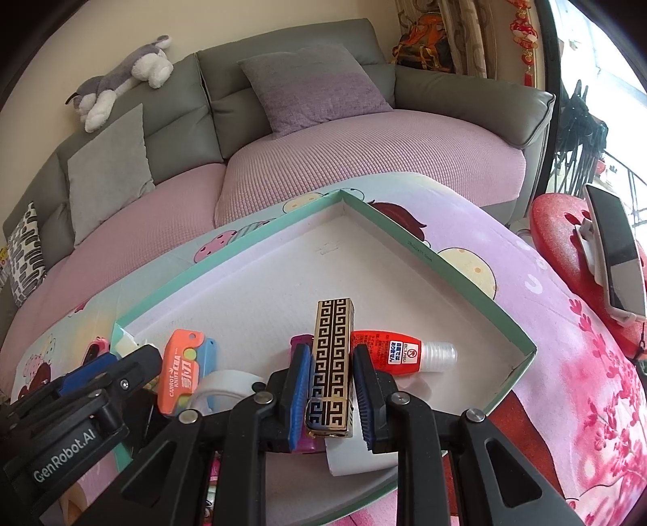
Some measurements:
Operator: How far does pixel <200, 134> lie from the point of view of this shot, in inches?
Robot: About 26.9 in from the camera.
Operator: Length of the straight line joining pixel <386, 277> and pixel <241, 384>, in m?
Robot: Just about 0.138 m.
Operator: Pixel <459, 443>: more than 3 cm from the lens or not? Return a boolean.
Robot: True
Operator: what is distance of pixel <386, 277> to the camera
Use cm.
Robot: Maybe 20.1 cm.
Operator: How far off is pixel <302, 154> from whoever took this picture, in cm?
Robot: 45.2 cm, roughly.
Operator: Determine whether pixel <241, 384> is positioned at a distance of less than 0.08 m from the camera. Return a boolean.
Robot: False
